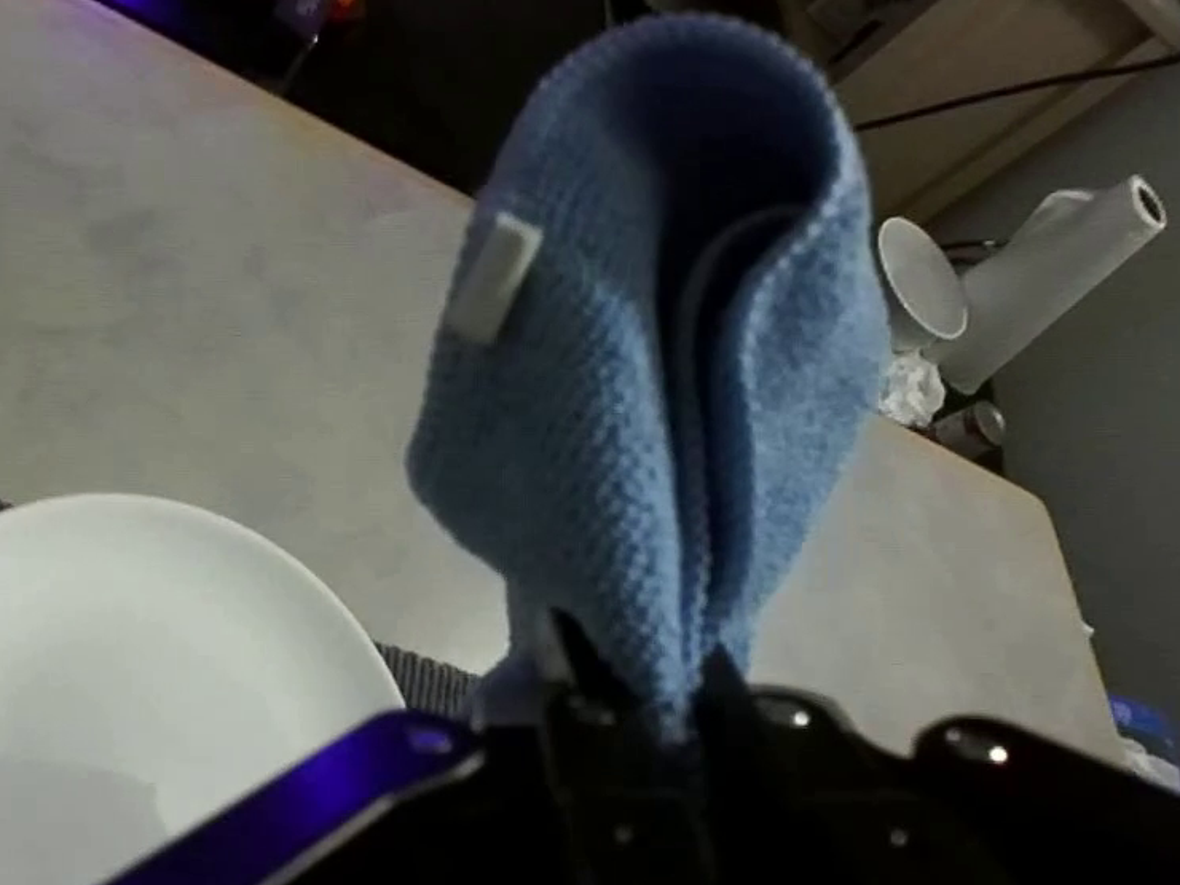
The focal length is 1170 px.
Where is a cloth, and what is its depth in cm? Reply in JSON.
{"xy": [635, 431], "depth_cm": 13.5}
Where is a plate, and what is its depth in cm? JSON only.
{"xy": [110, 662], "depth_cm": 26.0}
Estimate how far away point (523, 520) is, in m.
0.143
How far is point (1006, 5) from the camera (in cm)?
157.0
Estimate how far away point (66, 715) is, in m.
0.250
